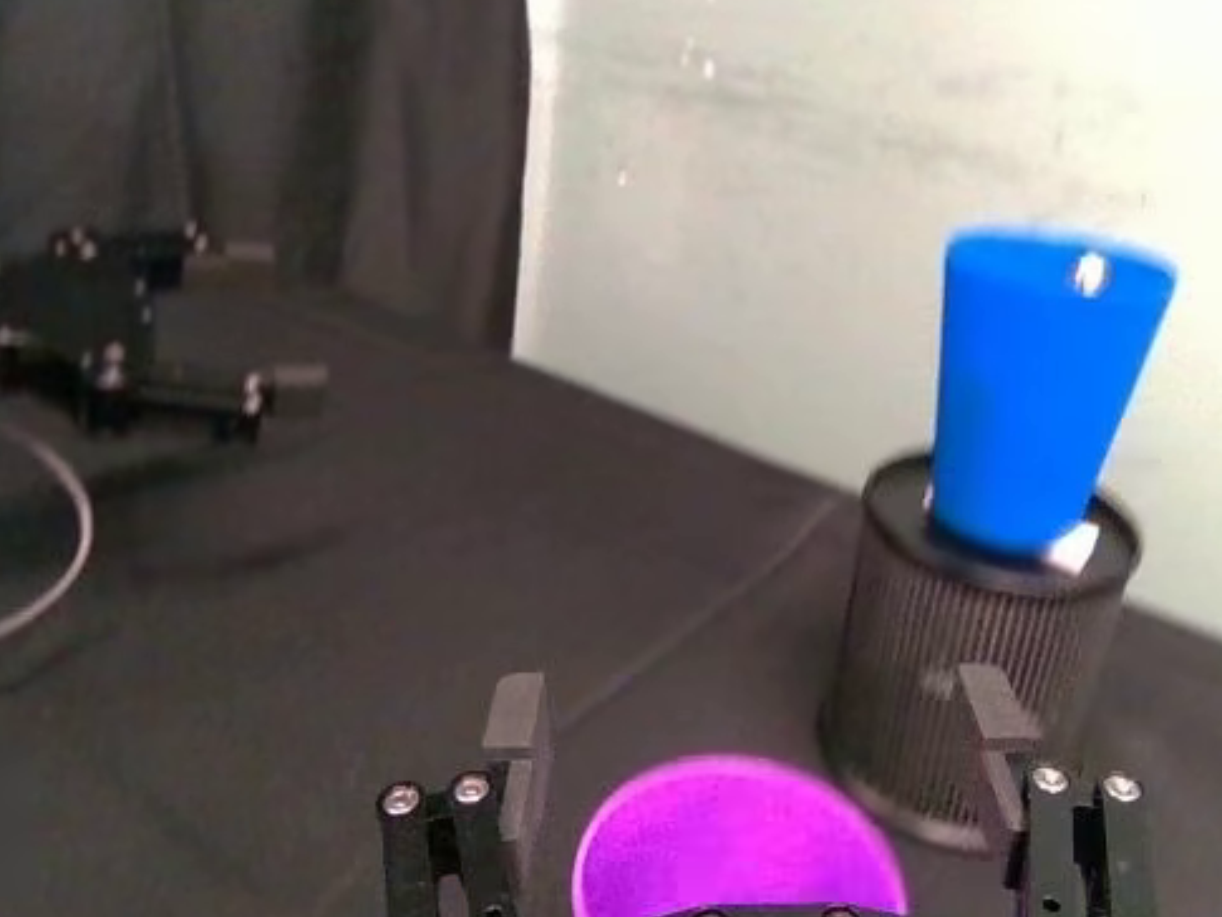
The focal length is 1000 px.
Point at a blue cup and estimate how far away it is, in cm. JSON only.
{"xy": [1049, 326], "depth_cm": 25.1}
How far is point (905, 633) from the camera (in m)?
0.293
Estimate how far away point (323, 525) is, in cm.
44.5
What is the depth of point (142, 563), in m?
0.402
